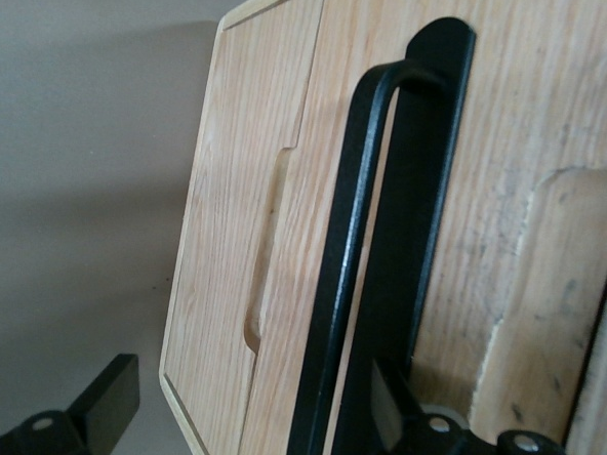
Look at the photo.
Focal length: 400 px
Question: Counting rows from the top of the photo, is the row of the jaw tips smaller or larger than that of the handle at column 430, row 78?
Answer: larger

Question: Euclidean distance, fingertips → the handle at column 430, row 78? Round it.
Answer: 5 in

